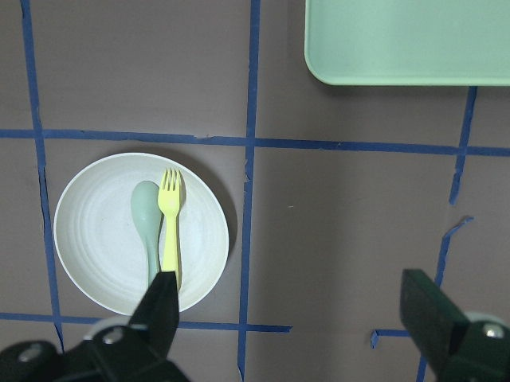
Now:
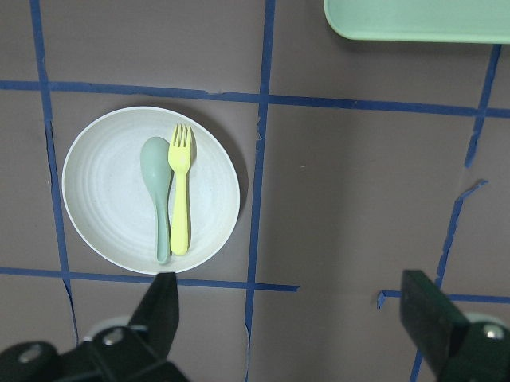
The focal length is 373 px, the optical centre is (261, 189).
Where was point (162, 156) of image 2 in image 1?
[152, 199]
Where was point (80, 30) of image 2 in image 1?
[73, 82]
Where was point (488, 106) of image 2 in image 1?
[468, 144]
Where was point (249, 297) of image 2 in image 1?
[242, 339]
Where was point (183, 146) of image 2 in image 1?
[173, 189]
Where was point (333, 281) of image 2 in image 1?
[326, 320]
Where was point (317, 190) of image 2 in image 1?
[306, 229]
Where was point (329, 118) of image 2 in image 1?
[314, 160]
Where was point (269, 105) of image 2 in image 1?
[256, 148]
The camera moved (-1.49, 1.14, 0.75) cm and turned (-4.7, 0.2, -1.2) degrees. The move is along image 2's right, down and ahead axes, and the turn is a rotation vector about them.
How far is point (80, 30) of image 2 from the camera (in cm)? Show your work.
Same point in image 1: (73, 82)
Lens distortion: small
With the camera's turn undone = (73, 82) rotated by (4.7, -0.2, 1.2) degrees = (69, 44)
Shift in y = 44 - 30 = 14 px
Pixels from centre = 44 - 189 = -145 px
Depth = (focal length * move down - pixels from centre * move ahead) / shift = (373 * 1.14 - (-145) * 0.75) / 14 = (425.22 - (-108.75)) / 14 = 533.97 / 14 = 38.1 cm
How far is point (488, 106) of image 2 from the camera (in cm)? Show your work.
Same point in image 1: (468, 144)
Lens distortion: small
With the camera's turn undone = (468, 144) rotated by (4.7, -0.2, 1.2) degrees = (470, 117)
Shift in x = 470 - 488 = -18 px
Pixels from centre = 470 - 261 = 209 px
Depth = (focal length * move right - pixels from centre * move ahead) / shift = (373 * (-1.49) - 209 * 0.75) / (-18) = (-555.77 - 156.75) / (-18) = -712.52 / (-18) = 39.6 cm
